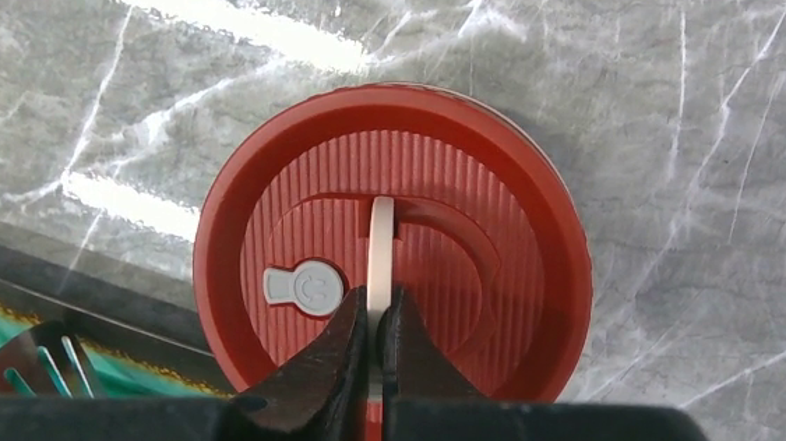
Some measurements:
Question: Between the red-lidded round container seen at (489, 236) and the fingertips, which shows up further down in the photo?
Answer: the fingertips

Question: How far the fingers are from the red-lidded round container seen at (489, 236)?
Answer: roughly 0.035 m

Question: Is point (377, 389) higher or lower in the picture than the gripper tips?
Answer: lower

